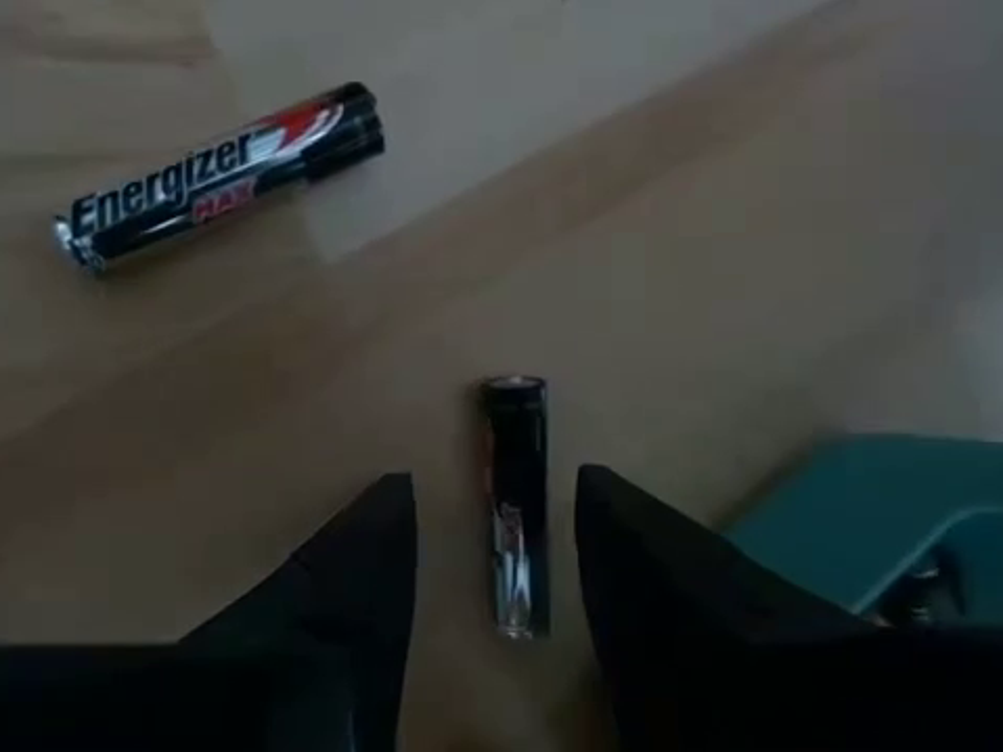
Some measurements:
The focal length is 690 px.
The true length of the small dark battery located at (514, 451), not its pixel size, is 44 millimeters.
When the black Energizer battery located at (220, 177) and the small dark battery located at (514, 451) are compared by camera distance, the farther is the small dark battery.
